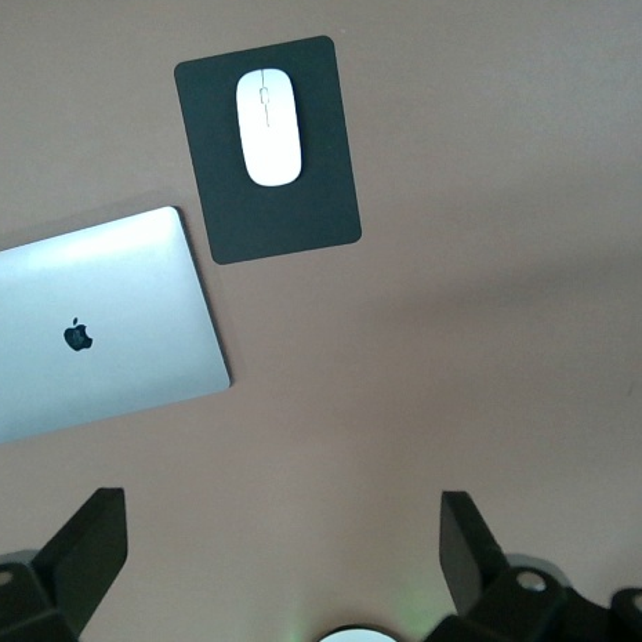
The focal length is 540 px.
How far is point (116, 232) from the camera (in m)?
0.57
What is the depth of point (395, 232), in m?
0.58
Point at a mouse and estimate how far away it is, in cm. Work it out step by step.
Position in the image: (264, 90)
Edge pixels: (261, 70), (276, 185)
Size in the image = √((276 − 261)² + (185 − 70)²) = 116 px
Actual size ≈ 11.3 cm
Depth = focal length × actual size / size in the image = 540 × 11.3 / 116 = 52.6 cm
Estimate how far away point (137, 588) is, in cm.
68.8
